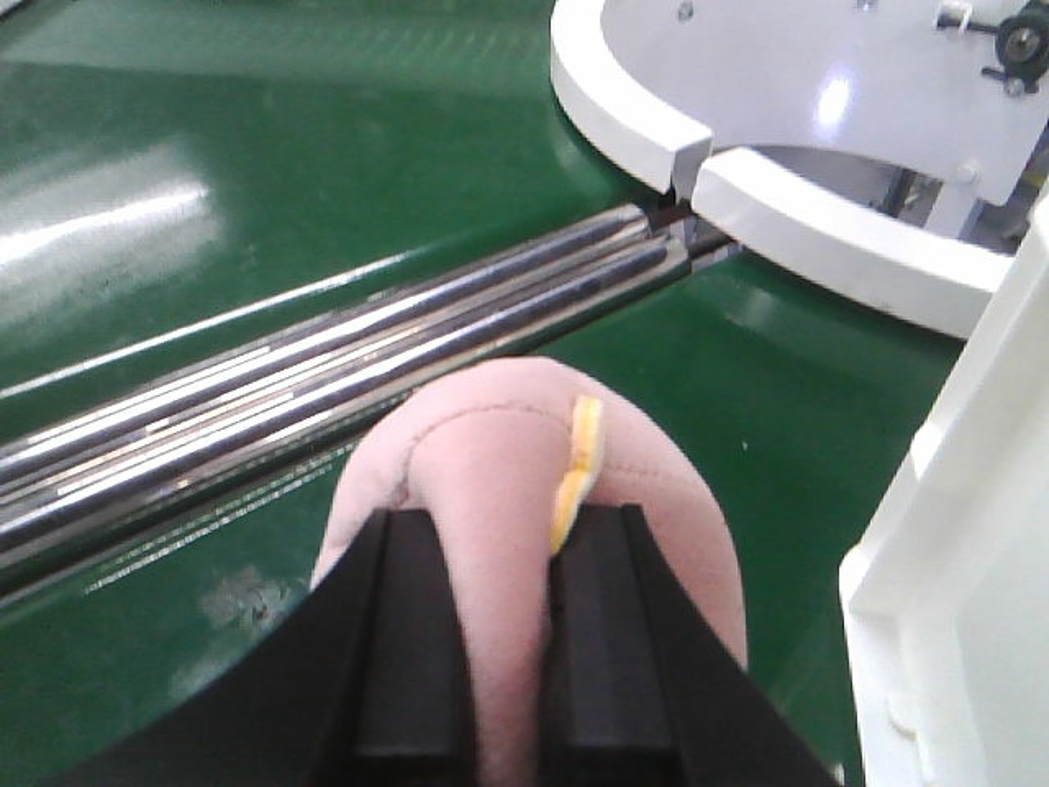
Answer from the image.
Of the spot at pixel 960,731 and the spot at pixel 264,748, the spot at pixel 960,731 is lower.
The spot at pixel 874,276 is 29 millimetres above the tabletop.
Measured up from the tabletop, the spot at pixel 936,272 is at 41 millimetres.
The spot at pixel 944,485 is 90 millimetres above the tabletop.
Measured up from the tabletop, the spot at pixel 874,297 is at 18 millimetres.
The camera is 291 millimetres above the tabletop.
